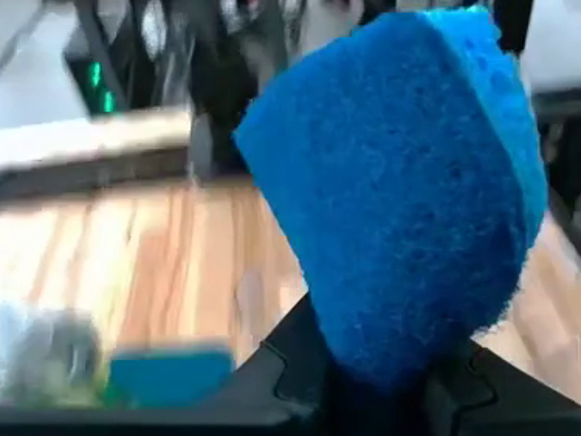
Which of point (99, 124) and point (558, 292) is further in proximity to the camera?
point (99, 124)

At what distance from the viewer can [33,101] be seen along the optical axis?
286.7 centimetres

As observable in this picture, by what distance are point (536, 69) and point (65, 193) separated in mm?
2364

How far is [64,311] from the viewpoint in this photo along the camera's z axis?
1.824 ft

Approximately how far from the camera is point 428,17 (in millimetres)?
65

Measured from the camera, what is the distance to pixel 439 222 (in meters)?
0.069

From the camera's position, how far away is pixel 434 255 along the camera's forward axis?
0.230 ft

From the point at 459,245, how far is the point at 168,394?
1.385 ft

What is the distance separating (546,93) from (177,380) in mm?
628

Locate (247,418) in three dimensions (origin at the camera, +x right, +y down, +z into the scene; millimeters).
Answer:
(-3, 14, 35)

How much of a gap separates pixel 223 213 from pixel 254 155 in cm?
56.0

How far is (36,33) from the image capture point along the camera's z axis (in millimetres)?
3633

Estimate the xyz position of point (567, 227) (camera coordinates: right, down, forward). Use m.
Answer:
(0.308, 0.010, 0.538)

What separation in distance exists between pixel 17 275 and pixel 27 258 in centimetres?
2.6

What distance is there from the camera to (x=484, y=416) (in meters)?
0.055

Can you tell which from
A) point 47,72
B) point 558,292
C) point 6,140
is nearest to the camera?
point 558,292

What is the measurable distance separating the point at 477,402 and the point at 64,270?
2.018 ft

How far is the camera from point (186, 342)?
0.505m

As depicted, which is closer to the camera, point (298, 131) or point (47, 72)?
point (298, 131)

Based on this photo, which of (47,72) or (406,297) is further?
(47,72)

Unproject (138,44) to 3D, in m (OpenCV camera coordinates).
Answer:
(-0.624, -0.717, 2.108)

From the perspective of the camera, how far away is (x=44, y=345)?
0.256 meters

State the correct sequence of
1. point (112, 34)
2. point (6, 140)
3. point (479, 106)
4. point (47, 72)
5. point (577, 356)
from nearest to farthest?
point (479, 106) < point (577, 356) < point (6, 140) < point (112, 34) < point (47, 72)
